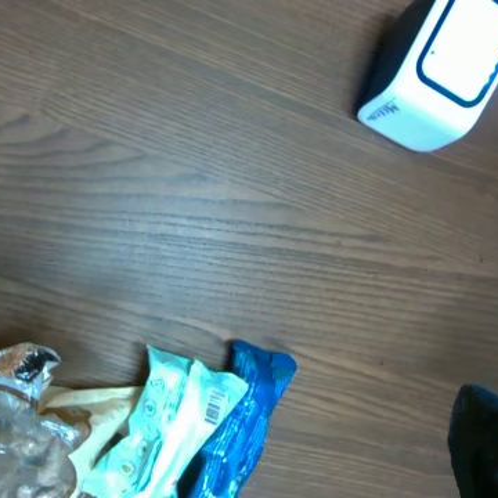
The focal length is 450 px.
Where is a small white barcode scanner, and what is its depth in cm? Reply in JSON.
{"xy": [453, 40], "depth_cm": 36.4}
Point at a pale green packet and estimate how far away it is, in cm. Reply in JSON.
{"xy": [192, 394], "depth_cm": 32.6}
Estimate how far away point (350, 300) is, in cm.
42.0
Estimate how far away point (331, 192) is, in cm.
41.6
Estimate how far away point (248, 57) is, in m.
0.394
